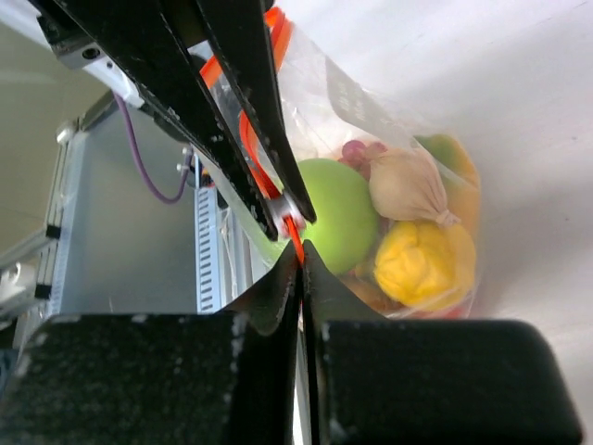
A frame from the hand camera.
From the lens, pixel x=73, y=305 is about 60.9 centimeters away.
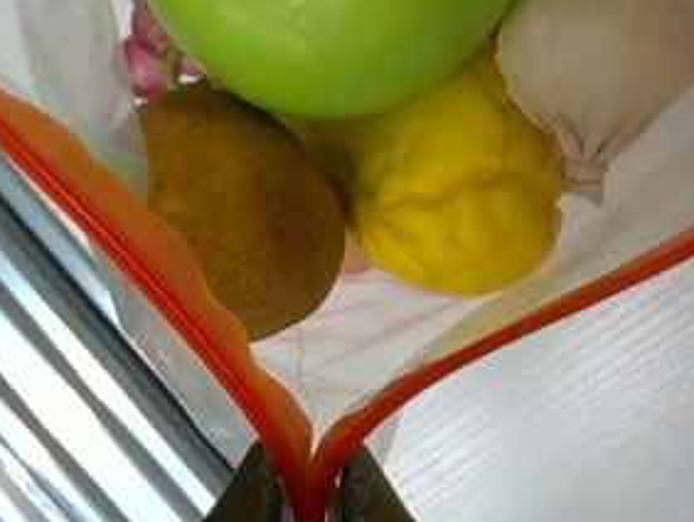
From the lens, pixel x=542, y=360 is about 36.6 centimeters away.
